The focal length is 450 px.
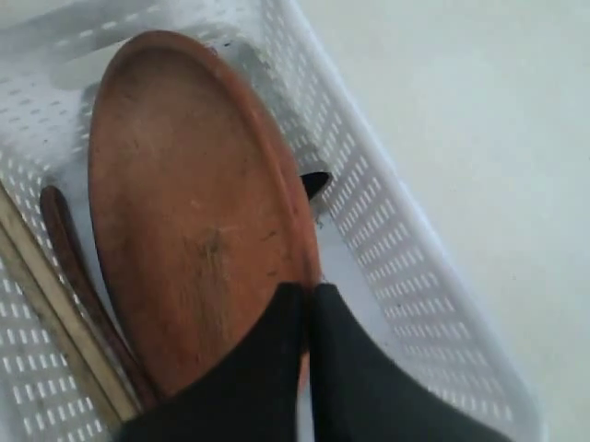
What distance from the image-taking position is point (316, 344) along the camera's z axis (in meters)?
0.094

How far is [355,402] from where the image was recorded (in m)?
0.065

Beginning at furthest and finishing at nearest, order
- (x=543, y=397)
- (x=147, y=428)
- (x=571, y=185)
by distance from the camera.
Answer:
1. (x=571, y=185)
2. (x=543, y=397)
3. (x=147, y=428)

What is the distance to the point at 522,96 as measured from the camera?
27.8 cm

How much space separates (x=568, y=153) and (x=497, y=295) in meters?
0.097

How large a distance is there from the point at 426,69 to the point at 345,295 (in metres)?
0.148

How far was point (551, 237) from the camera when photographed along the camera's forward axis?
0.827ft

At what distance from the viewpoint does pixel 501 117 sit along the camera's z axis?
273 millimetres

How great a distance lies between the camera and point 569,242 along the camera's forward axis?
0.826 ft

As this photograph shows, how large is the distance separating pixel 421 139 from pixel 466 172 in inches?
1.25

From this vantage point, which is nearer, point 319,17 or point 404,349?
point 404,349

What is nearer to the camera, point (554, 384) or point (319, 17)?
point (554, 384)

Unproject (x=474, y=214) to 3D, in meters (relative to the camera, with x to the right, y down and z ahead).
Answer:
(0.100, 0.006, 0.254)

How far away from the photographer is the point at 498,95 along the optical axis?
277 millimetres

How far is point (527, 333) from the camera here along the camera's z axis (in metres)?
0.237

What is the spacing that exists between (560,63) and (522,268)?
136 millimetres

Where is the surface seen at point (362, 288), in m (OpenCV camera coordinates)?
(0.036, 0.045, 0.239)

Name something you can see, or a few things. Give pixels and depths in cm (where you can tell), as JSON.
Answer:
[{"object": "reddish-brown plate", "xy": [189, 211]}, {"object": "wooden spoon", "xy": [77, 277], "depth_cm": 21.9}, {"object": "white basket", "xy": [387, 239]}]
